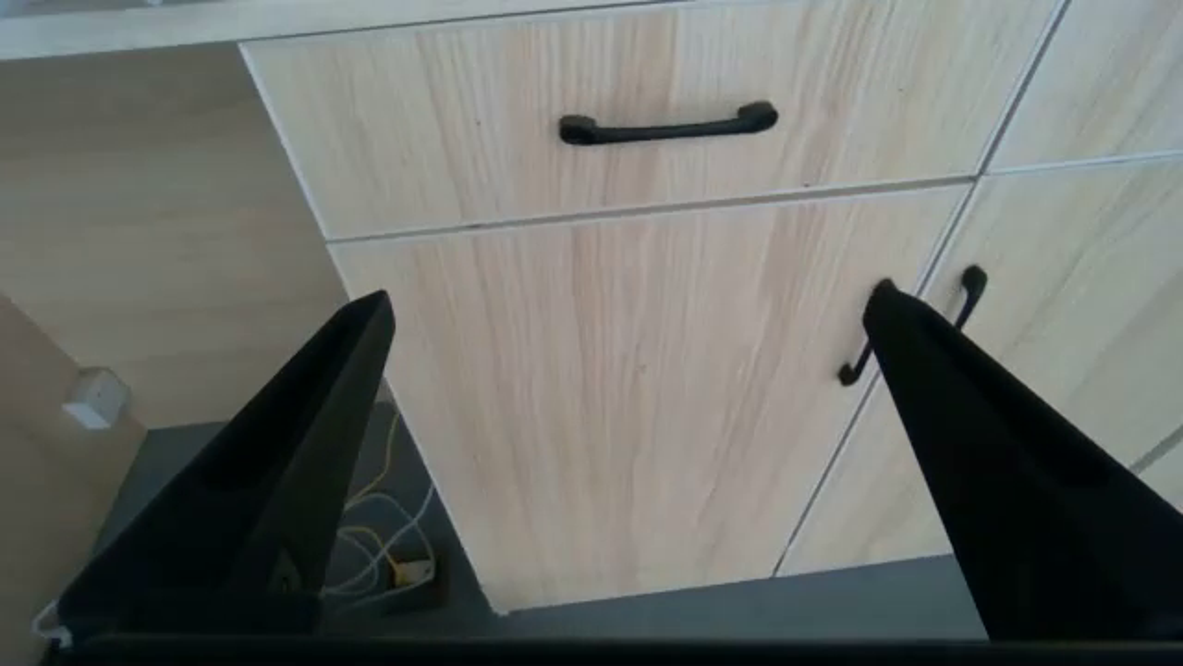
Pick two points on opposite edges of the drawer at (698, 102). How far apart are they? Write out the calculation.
Actual size: about 45.3 cm
Edge pixels: (284, 141), (1019, 73)
Size in pixels = sqrt((1019 - 284)^2 + (141 - 73)^2) = 738 px
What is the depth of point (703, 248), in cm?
46.1
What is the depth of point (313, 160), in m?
0.35
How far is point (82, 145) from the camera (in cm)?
83.6
